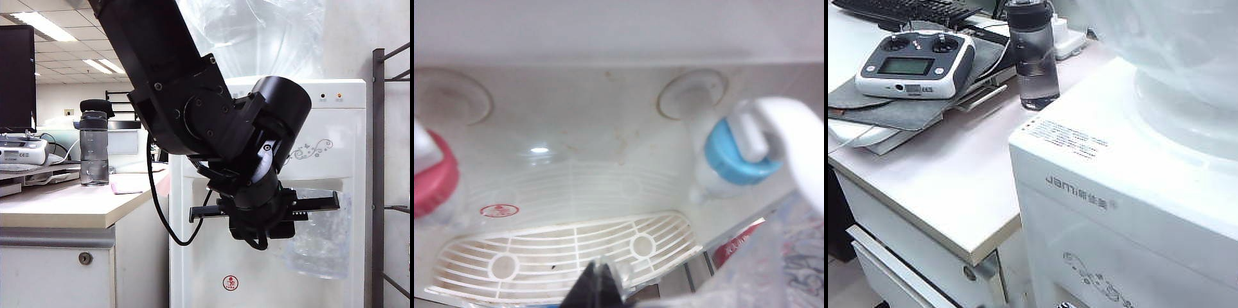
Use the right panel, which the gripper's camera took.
- What's farther from the viewpoint: the remote controller at (x=915, y=64) or the dispenser at (x=1168, y=186)? Reply in plain English.
- The remote controller is deeper.
- Order the point at (x=1227, y=242) and the point at (x=1002, y=174) by distance to the camera: which is closest? Reply in plain English.
- It's the point at (x=1227, y=242).
- So how far away from us is the point at (x=1228, y=270) in this picture, in inches? Reply in plain English.
- The camera is 12.2 inches from the point at (x=1228, y=270).
- Tell me how far into the scene the point at (x=1054, y=137) sits, measured from the camera. Report lengths in inches. Reply in plain English.
- Estimated at 15.7 inches.
- Who's closer to the camera, the point at (x=898, y=127) or the point at (x=837, y=48)? Reply in plain English.
- The point at (x=898, y=127) is nearer the lens.
